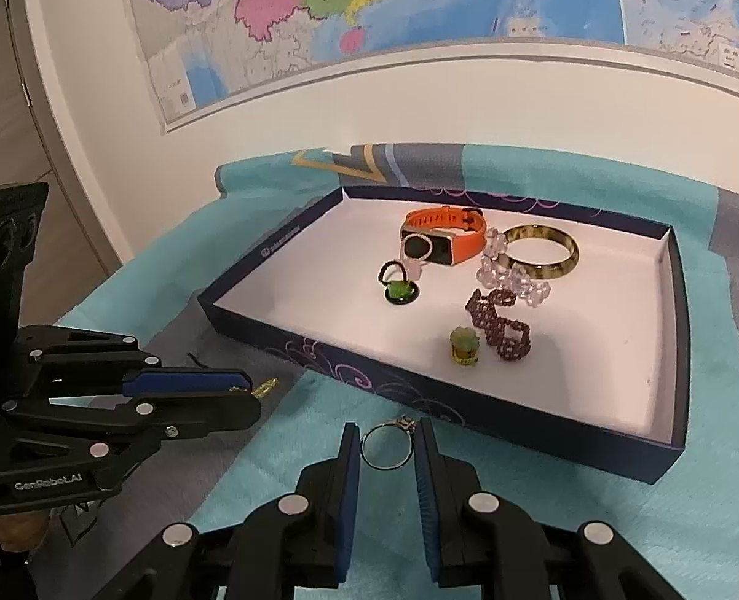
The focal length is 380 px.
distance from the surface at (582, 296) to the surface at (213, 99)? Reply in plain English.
Straight-line distance, the surface at (582, 296) to the surface at (213, 99): 59.7 cm.
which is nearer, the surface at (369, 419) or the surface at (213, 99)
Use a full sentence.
In the depth comparison of the surface at (369, 419) and the surface at (213, 99), the closer one is the surface at (369, 419).
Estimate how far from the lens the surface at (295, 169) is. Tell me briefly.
The scene depth at the surface at (295, 169) is 48.8 cm.
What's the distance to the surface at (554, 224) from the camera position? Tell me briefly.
The depth of the surface at (554, 224) is 25.9 cm.
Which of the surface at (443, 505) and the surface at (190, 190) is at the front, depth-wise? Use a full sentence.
Of the surface at (190, 190) and the surface at (443, 505), the one nearer the lens is the surface at (443, 505).
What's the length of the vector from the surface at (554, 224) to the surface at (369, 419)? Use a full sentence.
The straight-line distance between the surface at (554, 224) and the surface at (369, 419) is 20.0 cm.
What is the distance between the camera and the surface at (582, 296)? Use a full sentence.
From the viewpoint of this photo, the surface at (582, 296) is 21.1 cm away.
